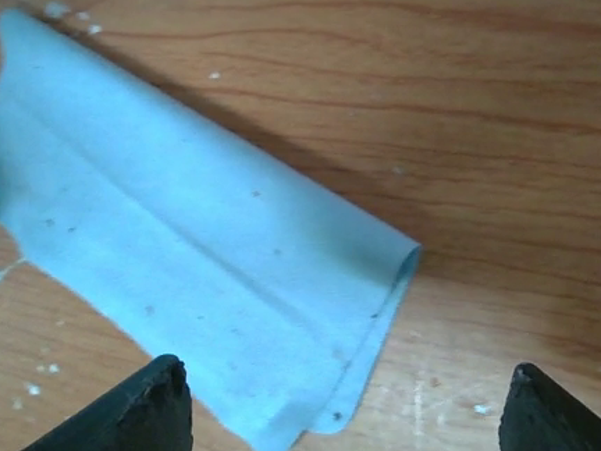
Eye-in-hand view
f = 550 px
Along the gripper's pointing direction, the pale blue cloth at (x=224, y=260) lies ahead of the fingertips by 4.5 centimeters.
Relative to my fingers, the pale blue cloth is on my left.
